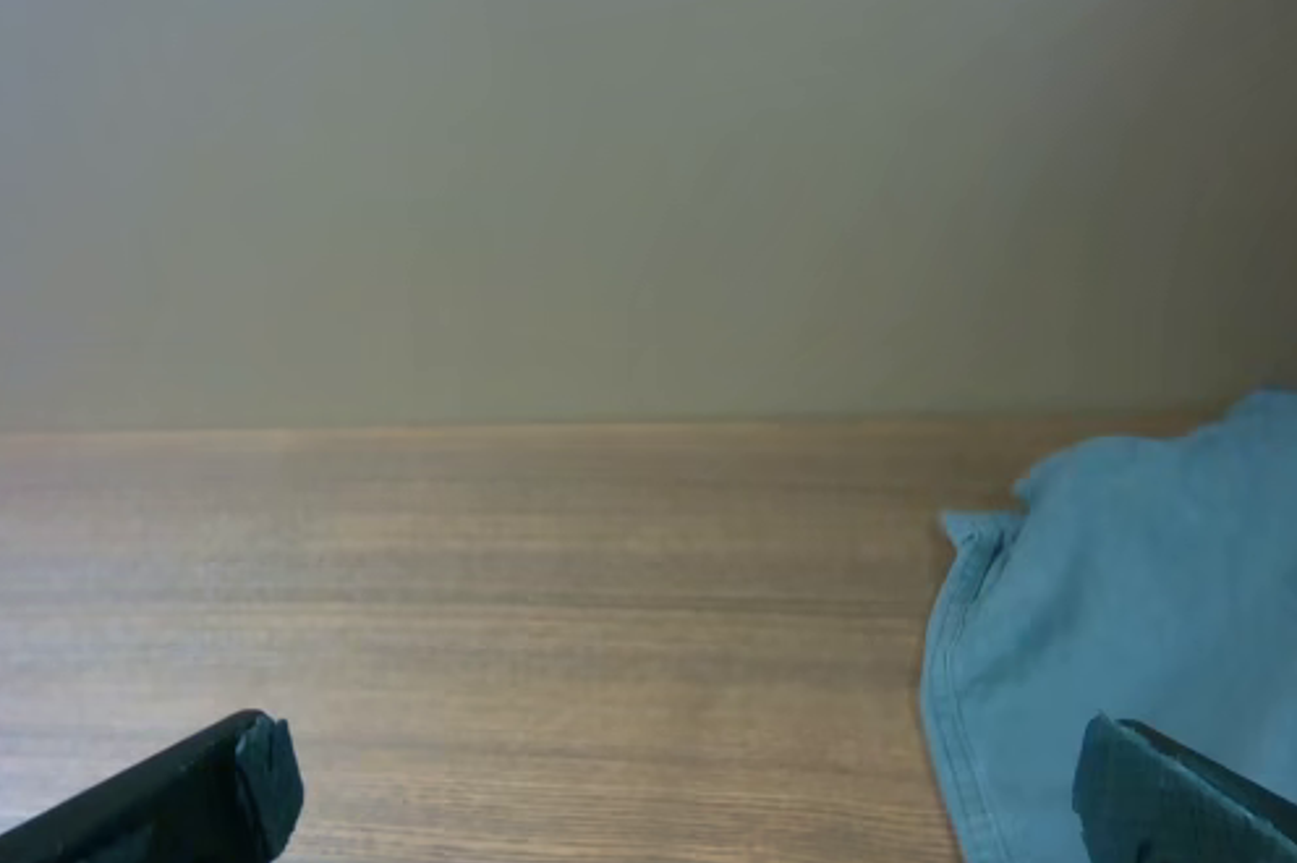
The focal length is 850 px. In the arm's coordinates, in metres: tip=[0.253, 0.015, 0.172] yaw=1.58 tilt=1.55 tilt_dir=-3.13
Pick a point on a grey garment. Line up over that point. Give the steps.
Grey garment: at (1251, 587)
Going straight down, the gripper lands: below the image
Offset right in the image ≈ 0.215 m
Offset up in the image ≈ 0.208 m
Image right, in the arm's axes = (cos(yaw), sin(yaw)) = (cos(1.58), sin(1.58)) = (-0.009, 1.000)
Image up, in the arm's axes = (-sin(yaw), cos(yaw)) = (-1.000, -0.009)
Move = offset right × image right + offset up × image up = 0.215 × (-0.009, 1.000) + 0.208 × (-1.000, -0.009) = (-0.210, 0.213) m
Target = tip + move = (0.253, 0.015) + (-0.210, 0.213) = (0.043, 0.228) m
Distance to move = √((-0.210)² + 0.213²) = 0.299 m
Lined up already (within 0.02 m)? 0.299 ≥ 0.02, so no
